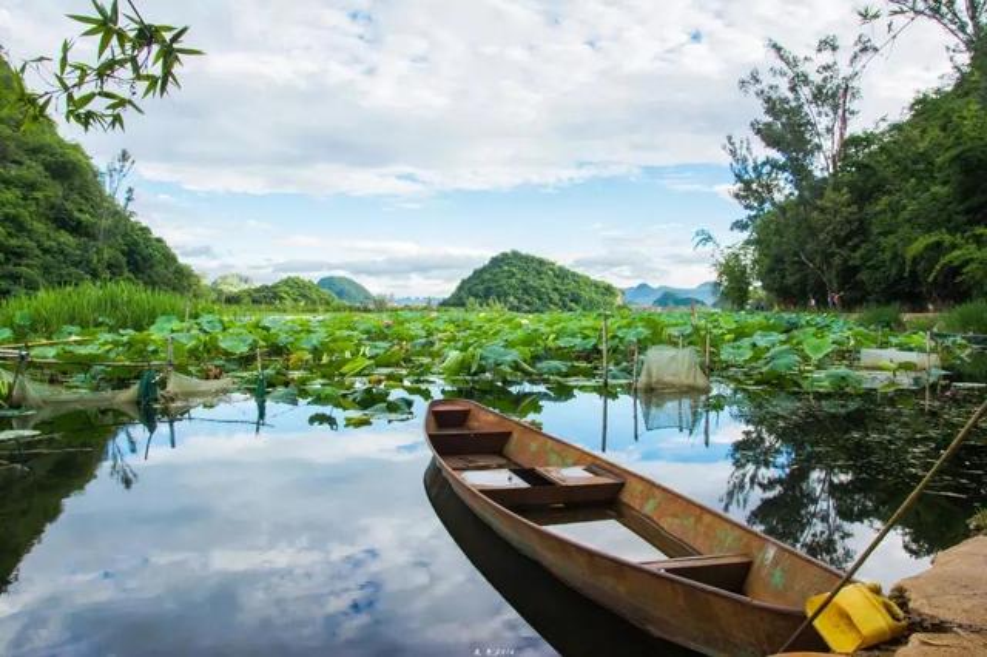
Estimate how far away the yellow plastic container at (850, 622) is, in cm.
194.5
